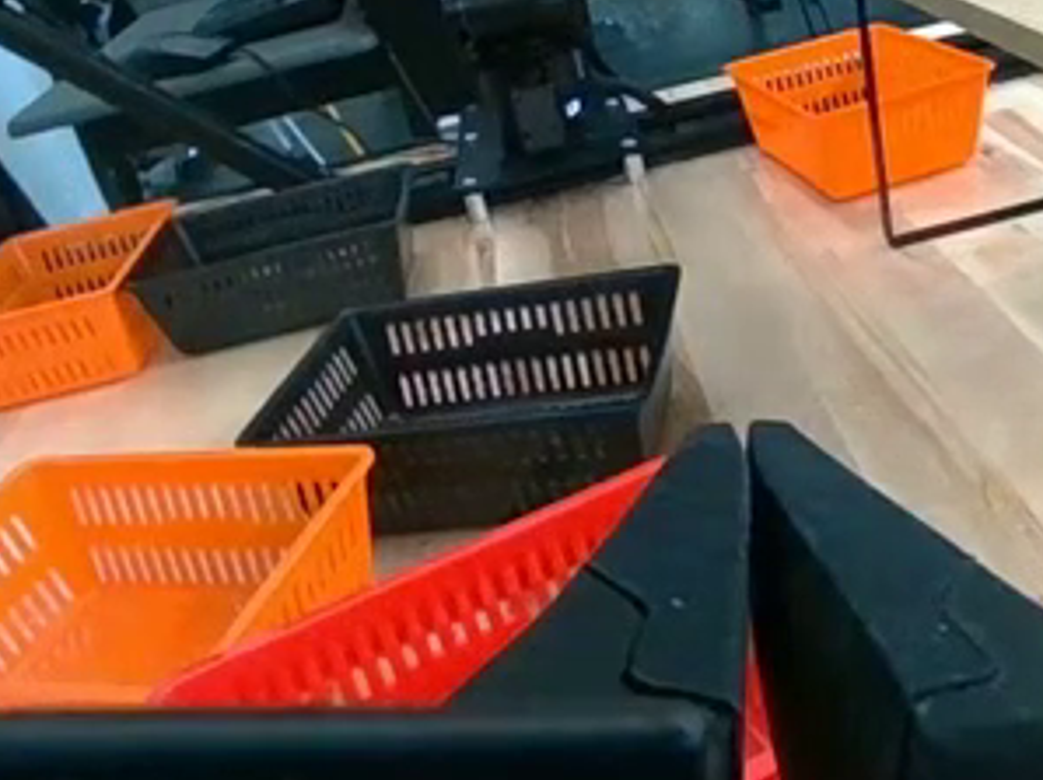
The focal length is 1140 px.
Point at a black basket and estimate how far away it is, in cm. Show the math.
Pixel: (288, 257)
Endpoints: (143, 296), (404, 231)
Size in pixels = sqrt((404 - 143)^2 + (296 - 231)^2) = 269 px
Real size ≈ 15.3 cm
Distance = focal length * real size / size in pixels = 1140 * 15.3 / 269 = 64.8 cm
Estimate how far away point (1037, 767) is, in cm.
4.6
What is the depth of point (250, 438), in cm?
45.3
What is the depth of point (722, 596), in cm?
7.0
